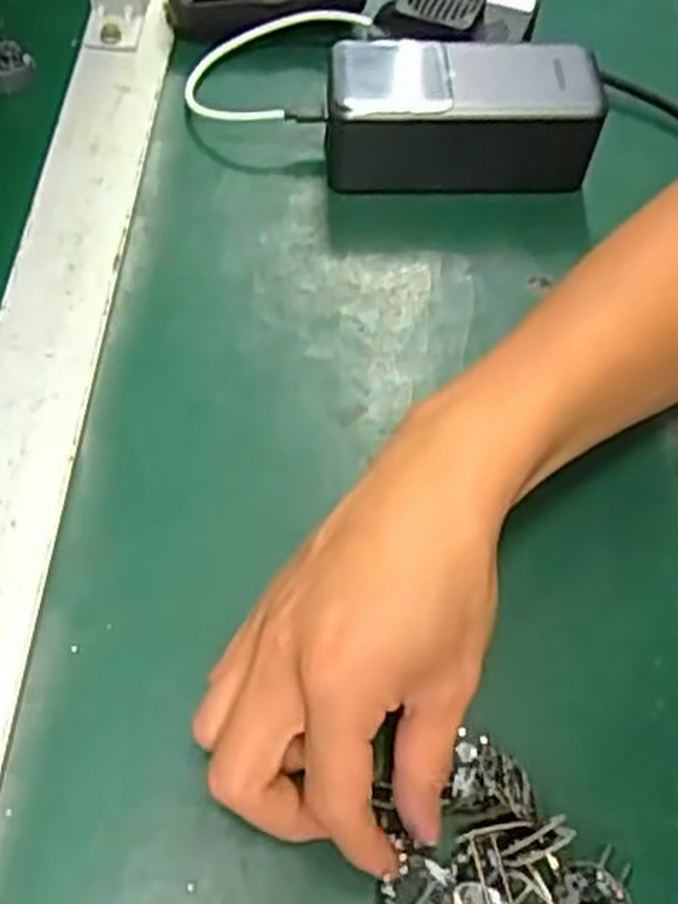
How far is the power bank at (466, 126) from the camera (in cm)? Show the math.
Endpoints: (326, 115), (605, 115)
Physical size ≈ 13.8 cm
Size in pixels = 605 - 326 = 279 px
Focal length ≈ 930 px
Depth = focal length * physical size / size in pixels = 930 * 13.8 / 279 = 46.0 cm
